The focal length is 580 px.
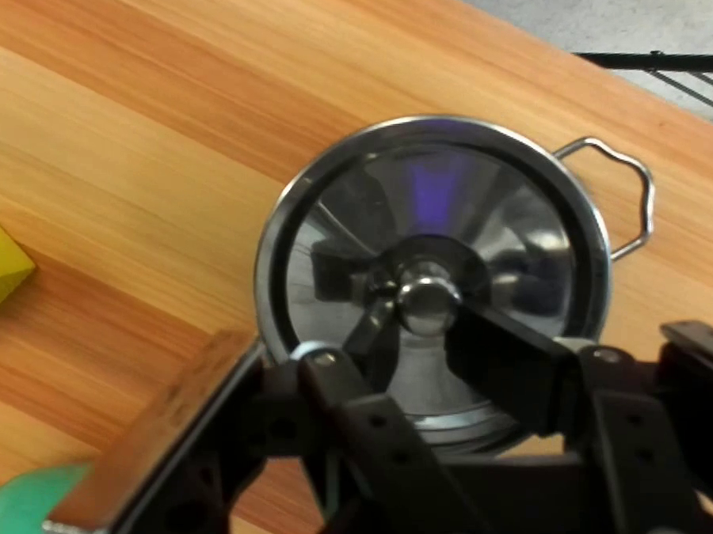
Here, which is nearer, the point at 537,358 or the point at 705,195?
the point at 537,358

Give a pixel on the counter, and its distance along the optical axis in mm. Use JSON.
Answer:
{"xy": [106, 168], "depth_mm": 204}

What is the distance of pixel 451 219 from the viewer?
0.175 m

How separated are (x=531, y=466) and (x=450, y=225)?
3.61 inches

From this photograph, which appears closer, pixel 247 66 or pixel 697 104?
pixel 247 66

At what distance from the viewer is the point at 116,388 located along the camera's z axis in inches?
8.61

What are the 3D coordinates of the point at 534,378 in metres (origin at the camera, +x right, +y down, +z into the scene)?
(0.036, 0.023, 0.119)

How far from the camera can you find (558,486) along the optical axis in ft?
0.292

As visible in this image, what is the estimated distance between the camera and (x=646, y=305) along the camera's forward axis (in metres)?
0.210

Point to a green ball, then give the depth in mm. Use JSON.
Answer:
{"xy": [15, 512], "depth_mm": 178}

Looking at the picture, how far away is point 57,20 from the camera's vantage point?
0.195 m

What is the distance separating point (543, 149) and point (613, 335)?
8.3 cm

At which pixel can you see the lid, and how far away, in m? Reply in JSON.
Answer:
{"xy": [435, 195], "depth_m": 0.174}

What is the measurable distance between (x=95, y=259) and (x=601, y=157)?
183mm

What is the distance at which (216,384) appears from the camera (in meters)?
0.107

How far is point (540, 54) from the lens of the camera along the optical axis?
0.651 feet

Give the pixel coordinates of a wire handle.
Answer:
(650, 195)

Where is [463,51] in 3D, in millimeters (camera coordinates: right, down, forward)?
(36, -72, 197)

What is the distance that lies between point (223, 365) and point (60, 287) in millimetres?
128

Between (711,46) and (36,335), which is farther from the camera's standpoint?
(711,46)

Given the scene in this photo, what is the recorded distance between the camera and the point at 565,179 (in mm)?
170
